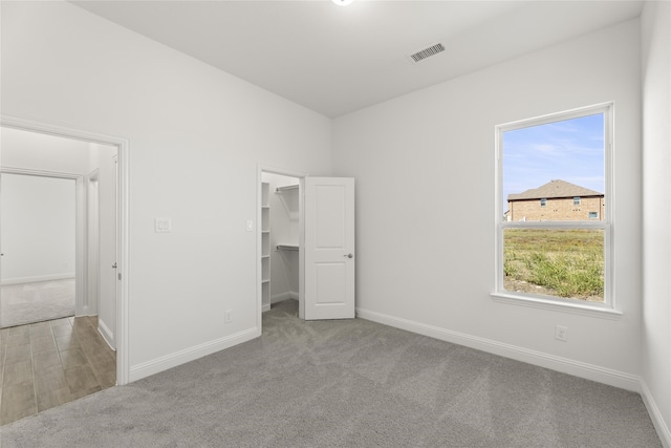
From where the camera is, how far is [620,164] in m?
2.39

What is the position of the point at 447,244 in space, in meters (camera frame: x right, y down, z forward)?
(1.27, 0.24, 3.35)

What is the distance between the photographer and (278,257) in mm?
5215

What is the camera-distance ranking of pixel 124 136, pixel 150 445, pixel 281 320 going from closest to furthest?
pixel 150 445 < pixel 124 136 < pixel 281 320

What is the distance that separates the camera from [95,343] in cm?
328

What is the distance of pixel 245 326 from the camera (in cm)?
335

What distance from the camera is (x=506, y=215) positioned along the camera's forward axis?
3.05 metres

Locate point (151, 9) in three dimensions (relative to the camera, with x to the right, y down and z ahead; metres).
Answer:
(-1.41, -1.64, 2.26)

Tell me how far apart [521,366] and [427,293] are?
3.68 feet

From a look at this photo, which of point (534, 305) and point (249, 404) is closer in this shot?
point (249, 404)

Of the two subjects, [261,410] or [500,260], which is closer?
[261,410]

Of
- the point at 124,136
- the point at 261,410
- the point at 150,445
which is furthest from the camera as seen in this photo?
the point at 124,136

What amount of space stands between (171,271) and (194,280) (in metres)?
0.25

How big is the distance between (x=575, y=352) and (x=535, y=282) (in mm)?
645

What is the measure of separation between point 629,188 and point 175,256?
391 cm

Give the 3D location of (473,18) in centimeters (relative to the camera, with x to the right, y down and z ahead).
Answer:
(110, -164, 235)

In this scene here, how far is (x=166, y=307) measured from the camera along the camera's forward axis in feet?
8.85

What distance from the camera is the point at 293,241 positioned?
5.34 metres

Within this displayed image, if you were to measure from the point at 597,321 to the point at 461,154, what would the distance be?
193 cm

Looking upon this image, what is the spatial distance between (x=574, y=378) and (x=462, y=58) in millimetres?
3064

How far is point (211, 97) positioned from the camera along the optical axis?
10.1 ft

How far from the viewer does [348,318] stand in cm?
411

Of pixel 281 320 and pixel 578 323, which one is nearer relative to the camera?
pixel 578 323
